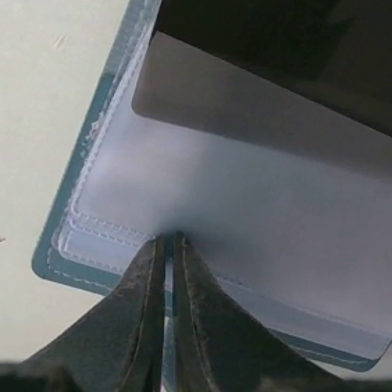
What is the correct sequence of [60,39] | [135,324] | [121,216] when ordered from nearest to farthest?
[135,324], [60,39], [121,216]

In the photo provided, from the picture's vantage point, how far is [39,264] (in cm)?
15.7

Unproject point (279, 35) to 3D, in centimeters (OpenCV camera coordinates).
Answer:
(1.7, -3.3, 12.4)

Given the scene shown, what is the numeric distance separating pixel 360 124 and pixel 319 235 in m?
0.033

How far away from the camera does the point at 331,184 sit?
5.84 inches

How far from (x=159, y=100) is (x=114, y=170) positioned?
0.021 meters

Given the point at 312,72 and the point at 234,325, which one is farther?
the point at 312,72

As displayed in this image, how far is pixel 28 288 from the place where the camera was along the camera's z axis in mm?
161

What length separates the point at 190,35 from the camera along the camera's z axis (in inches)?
4.86

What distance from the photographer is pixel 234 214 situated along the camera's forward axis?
0.496ft

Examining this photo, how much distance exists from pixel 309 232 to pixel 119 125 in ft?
0.184

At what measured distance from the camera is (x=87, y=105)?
0.136 m

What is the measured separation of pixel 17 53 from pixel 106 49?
1.9cm

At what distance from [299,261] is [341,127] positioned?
40 mm

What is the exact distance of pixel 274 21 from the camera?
122 mm

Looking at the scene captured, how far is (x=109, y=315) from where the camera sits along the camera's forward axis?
94 mm

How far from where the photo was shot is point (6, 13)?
124mm

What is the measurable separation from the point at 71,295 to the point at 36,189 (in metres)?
0.034

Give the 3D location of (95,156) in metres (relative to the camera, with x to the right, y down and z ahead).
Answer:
(-0.024, -0.009, 0.141)

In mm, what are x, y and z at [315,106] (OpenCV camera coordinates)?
(27, -20, 135)

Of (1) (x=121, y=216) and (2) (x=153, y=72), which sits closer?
(2) (x=153, y=72)

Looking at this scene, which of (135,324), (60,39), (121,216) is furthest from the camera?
(121,216)

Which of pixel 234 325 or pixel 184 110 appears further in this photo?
pixel 184 110
